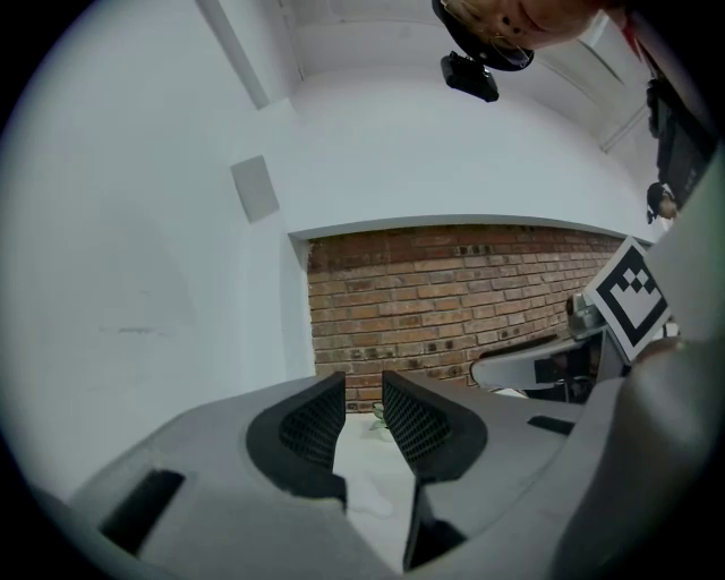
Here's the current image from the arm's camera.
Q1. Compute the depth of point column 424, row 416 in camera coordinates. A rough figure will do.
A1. 7 centimeters

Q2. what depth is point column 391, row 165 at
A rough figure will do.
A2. 63 centimeters

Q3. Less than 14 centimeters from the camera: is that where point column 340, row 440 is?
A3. no

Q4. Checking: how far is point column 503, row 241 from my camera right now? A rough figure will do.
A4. 70 centimeters

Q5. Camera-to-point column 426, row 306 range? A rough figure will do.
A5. 70 centimeters

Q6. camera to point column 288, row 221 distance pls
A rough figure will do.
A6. 62 centimeters

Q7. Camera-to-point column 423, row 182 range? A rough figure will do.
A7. 62 centimeters

